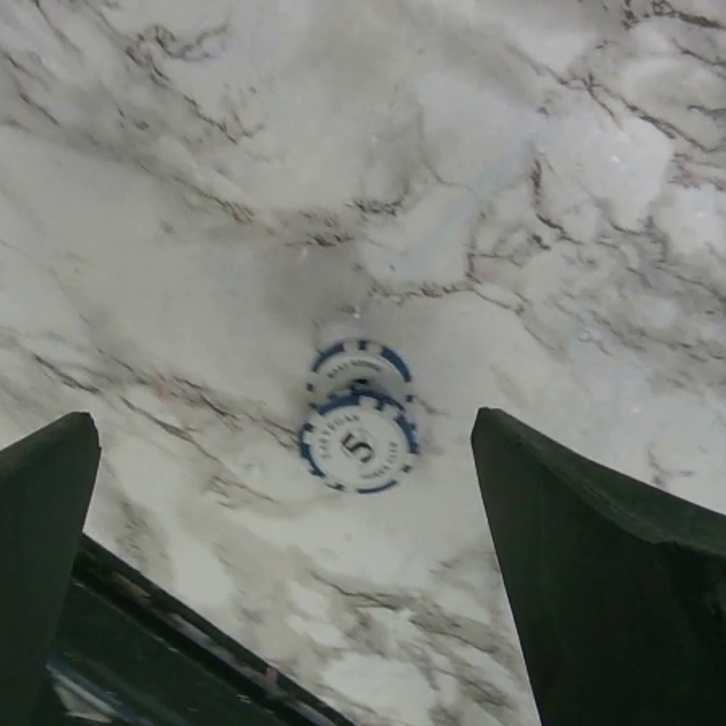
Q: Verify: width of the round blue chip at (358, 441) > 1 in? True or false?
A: True
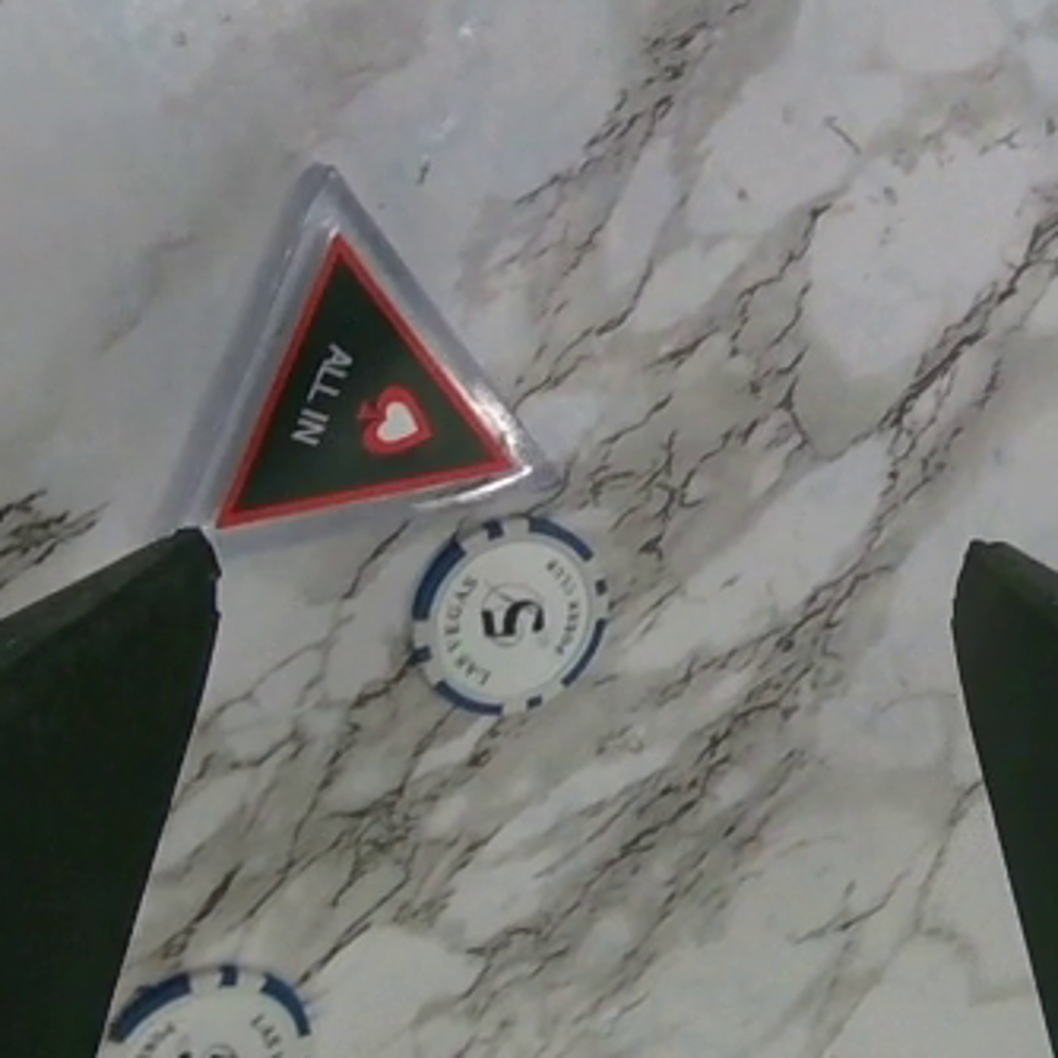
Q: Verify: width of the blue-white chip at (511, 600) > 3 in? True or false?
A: False
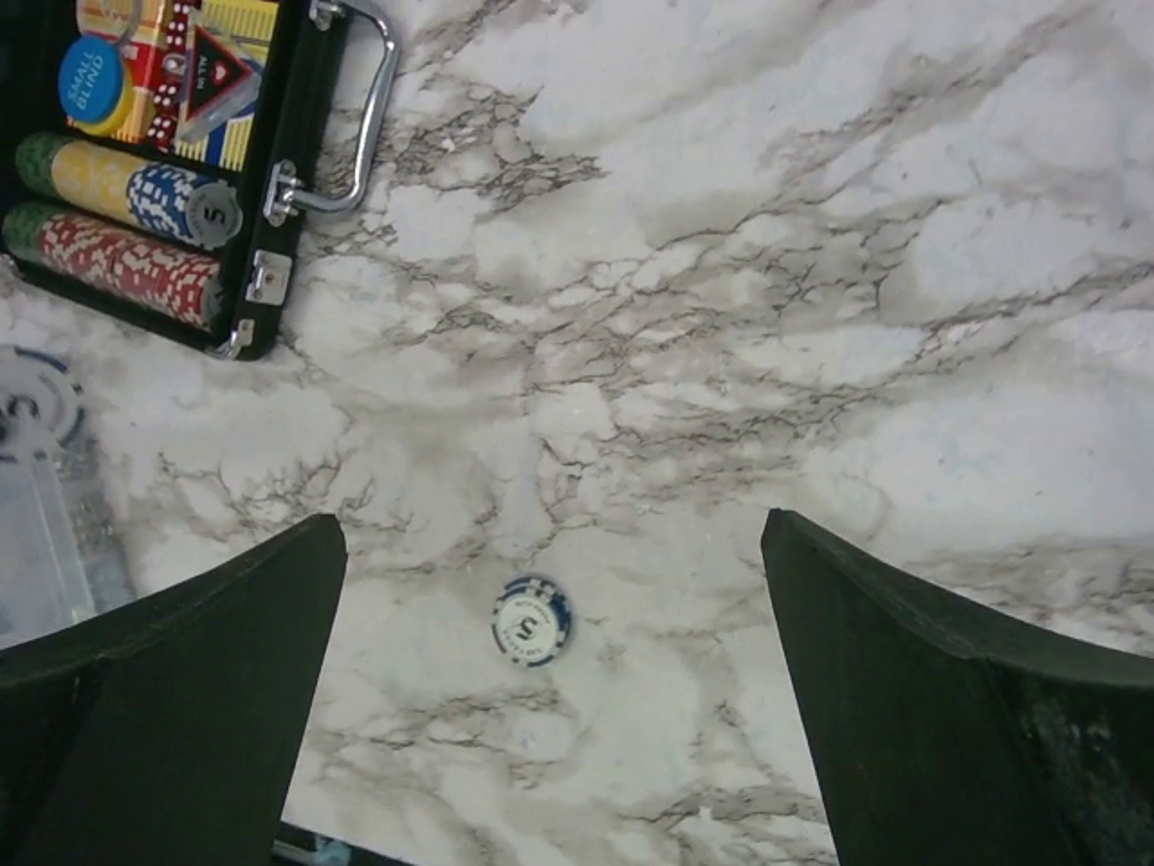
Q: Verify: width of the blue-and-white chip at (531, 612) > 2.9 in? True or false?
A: False
